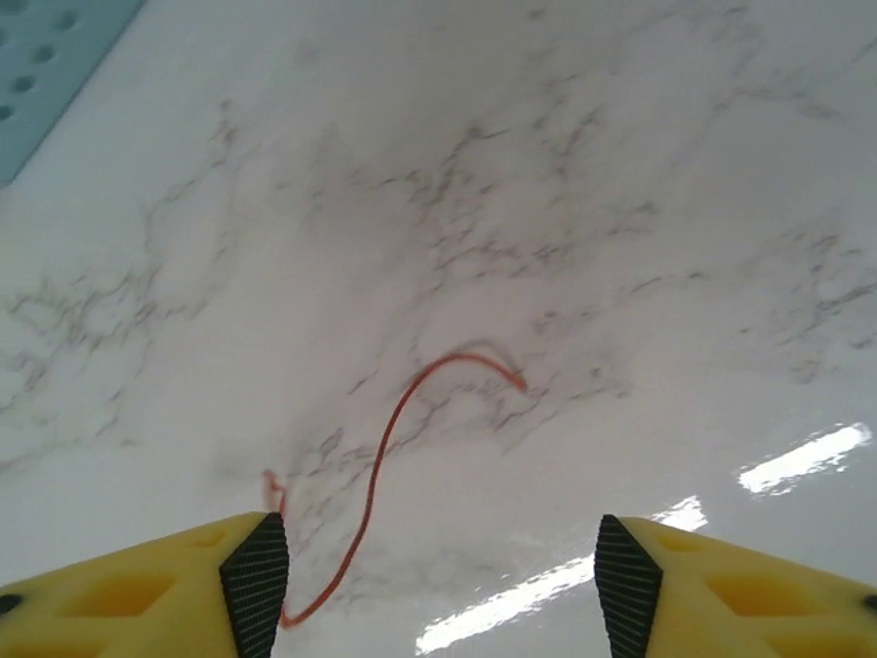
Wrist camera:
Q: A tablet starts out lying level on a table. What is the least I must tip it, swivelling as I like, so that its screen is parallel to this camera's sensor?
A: 20 degrees
